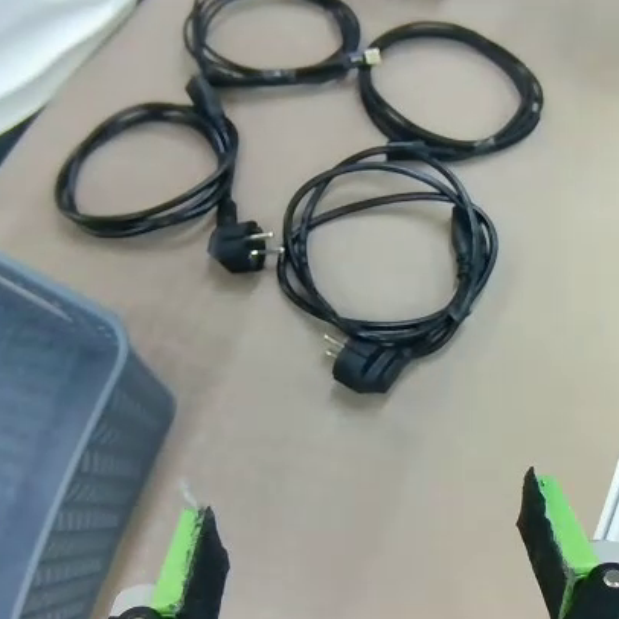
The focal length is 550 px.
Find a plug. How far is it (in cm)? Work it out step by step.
Location: (368, 366)
Edge pixels: (357, 392), (369, 342)
Size in pixels = √((369 − 357)² + (392 − 342)²) = 51 px
Actual size ≈ 3.4 cm
Distance from the camera = focal length × actual size / size in pixels = 550 × 3.4 / 51 = 36.7 cm
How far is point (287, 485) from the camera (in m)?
0.363
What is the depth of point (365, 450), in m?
0.373
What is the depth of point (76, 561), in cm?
28.1
